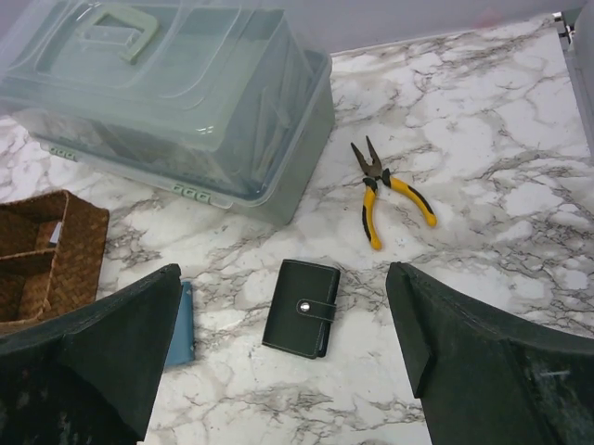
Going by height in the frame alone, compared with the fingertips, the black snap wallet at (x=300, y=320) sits lower.
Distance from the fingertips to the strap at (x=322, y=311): 272 millimeters.
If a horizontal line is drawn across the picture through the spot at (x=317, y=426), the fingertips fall above it.
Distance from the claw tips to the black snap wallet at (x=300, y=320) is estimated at 278 millimeters.
